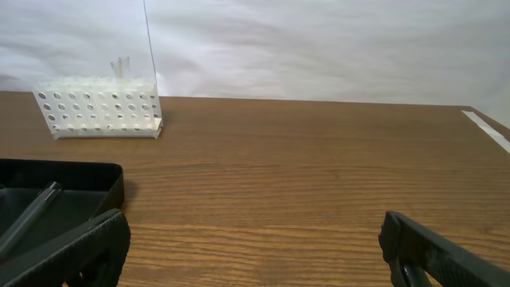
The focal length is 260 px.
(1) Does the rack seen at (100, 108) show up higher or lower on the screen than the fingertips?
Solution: The rack seen at (100, 108) is higher in the camera image.
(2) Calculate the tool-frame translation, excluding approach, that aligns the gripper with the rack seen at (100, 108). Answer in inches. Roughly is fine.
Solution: Move the gripper 10 inches left and 3 inches down.
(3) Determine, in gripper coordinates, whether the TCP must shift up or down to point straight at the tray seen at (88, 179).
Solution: In the gripper's own frame, the vertical direction toward the tray seen at (88, 179) is down.
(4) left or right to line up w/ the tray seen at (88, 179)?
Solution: Going by the photo, left.
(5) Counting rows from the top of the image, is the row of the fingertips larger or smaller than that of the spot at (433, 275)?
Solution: The row number is smaller for the fingertips.
